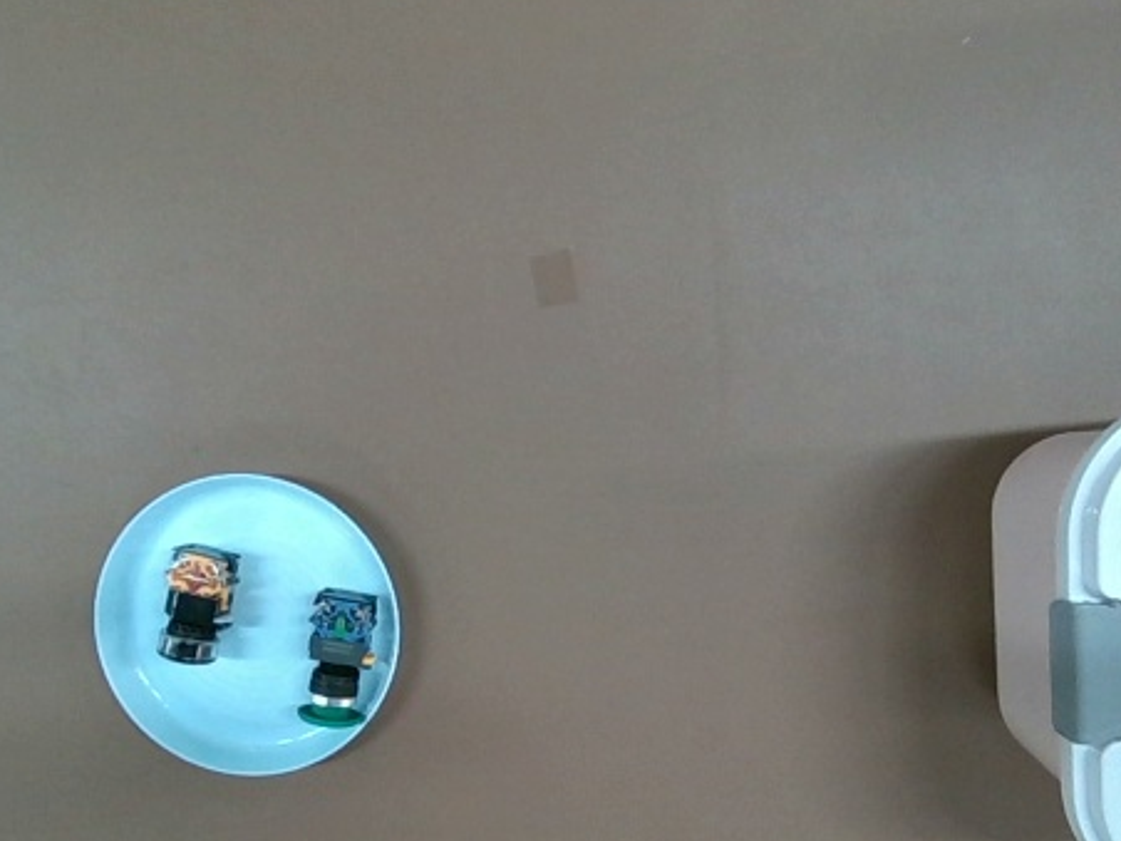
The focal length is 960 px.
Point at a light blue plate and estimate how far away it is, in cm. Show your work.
Position in the image: (221, 715)
Edge pixels: (95, 625), (398, 625)
Size in pixels = 398 − 95 = 303 px
True size ≈ 18.2 cm
Distance = focal length × true size / size in pixels = 960 × 18.2 / 303 = 57.7 cm
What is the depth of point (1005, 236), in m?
0.55
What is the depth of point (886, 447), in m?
0.56
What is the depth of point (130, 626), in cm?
58.6
